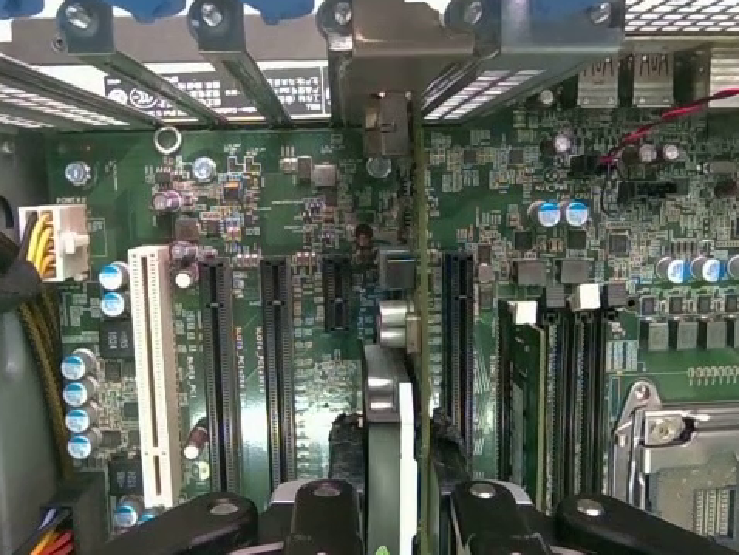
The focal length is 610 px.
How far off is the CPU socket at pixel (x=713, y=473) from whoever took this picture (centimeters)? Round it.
It's 22 centimeters away.
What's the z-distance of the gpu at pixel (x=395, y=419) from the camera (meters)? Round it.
It's 0.14 meters away.
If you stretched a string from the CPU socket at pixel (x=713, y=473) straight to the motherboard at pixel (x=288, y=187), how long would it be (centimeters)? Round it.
Around 18 centimeters, point to point.
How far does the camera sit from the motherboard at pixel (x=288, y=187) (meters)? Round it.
Looks like 0.20 meters.
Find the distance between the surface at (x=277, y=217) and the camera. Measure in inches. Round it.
Maybe 8 inches.
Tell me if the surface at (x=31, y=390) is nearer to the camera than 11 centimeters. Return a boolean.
false
